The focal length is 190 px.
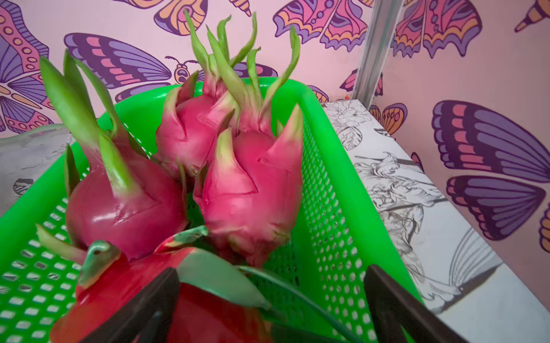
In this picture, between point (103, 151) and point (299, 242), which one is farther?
point (299, 242)

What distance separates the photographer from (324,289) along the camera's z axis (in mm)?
169

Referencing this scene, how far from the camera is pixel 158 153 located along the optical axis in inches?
8.87

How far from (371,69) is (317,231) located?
36.8 centimetres

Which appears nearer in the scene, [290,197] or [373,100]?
[290,197]

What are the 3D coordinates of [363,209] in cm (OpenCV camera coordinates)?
(6.5, 2.7, 13.4)

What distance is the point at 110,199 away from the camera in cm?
14.6

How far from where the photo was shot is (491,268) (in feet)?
0.63

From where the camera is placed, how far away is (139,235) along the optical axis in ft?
0.50

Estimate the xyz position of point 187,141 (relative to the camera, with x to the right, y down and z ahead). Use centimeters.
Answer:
(-9.3, -2.9, 21.6)

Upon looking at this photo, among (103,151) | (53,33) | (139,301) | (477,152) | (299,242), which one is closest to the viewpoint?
(139,301)

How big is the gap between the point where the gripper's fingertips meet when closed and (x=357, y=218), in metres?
0.07

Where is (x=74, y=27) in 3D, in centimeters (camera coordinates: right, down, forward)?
(-33.4, -22.5, 32.8)

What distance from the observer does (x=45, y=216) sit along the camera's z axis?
15.5cm

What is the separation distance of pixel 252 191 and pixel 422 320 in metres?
0.12

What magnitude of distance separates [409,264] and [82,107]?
1.068 feet

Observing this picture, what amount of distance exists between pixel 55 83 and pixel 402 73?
0.46m

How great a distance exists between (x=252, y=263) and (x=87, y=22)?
45.6cm

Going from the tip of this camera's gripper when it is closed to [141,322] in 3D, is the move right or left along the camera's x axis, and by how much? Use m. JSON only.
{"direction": "left", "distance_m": 0.048}

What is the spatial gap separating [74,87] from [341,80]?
45.1cm

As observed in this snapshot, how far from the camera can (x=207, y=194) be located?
17.4 cm

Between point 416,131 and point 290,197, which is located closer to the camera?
point 290,197

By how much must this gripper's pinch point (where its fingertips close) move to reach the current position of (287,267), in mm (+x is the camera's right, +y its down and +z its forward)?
(18, 46, 106)

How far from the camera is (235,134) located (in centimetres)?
20.6

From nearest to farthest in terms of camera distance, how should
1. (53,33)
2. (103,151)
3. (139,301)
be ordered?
(139,301)
(103,151)
(53,33)

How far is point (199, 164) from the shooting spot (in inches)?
8.56

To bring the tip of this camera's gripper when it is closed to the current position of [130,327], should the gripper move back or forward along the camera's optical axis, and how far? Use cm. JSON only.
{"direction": "back", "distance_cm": 3.0}
